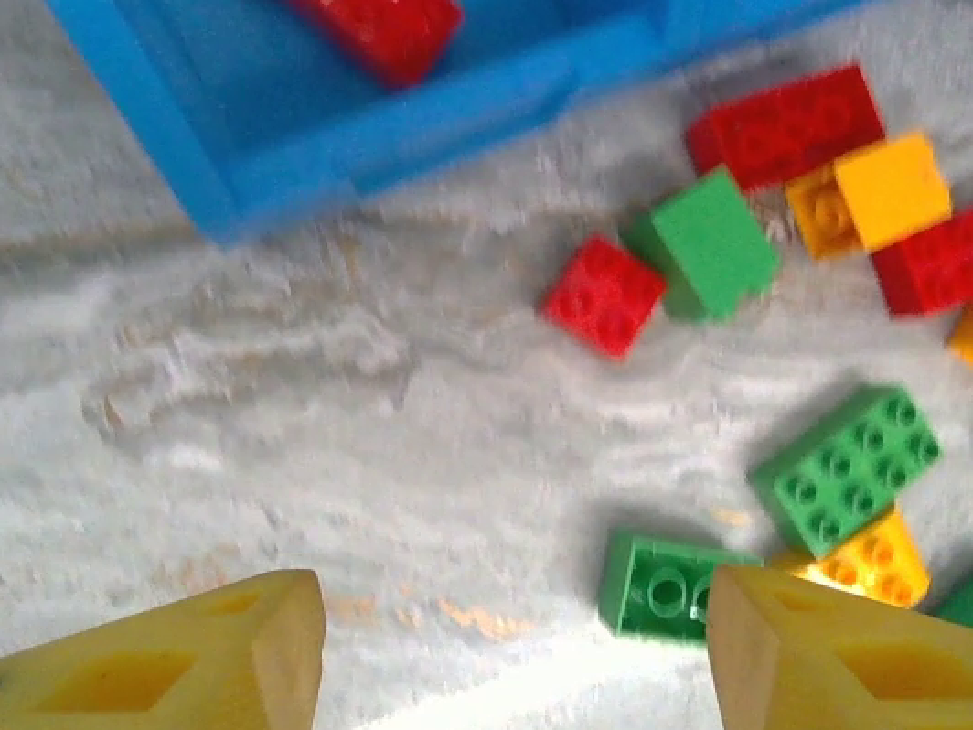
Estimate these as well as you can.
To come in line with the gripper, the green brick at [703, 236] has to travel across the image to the left.
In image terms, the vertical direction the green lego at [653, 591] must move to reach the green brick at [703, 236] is up.
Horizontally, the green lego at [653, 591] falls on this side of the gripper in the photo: right
